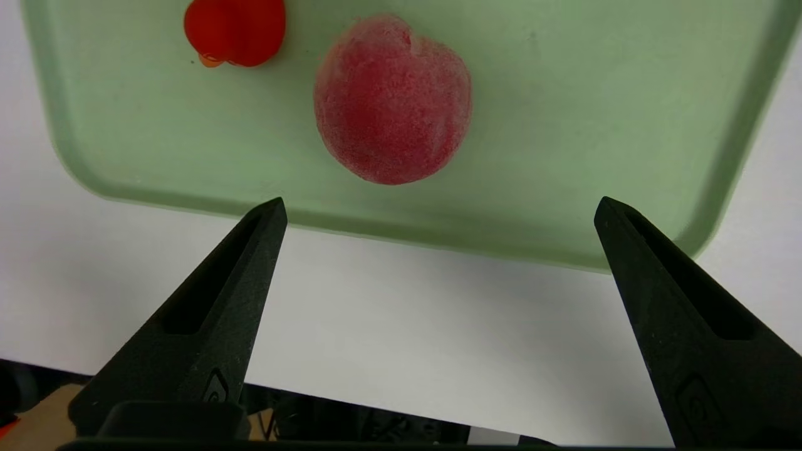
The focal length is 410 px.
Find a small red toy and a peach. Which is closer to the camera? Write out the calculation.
Small red toy: pixel (235, 29), depth ≈ 18.6 cm
Peach: pixel (393, 77), depth ≈ 14.5 cm
Depths: 14.5 < 18.6
Answer: peach
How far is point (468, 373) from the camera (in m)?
0.277
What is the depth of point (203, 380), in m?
0.070
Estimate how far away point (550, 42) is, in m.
0.199
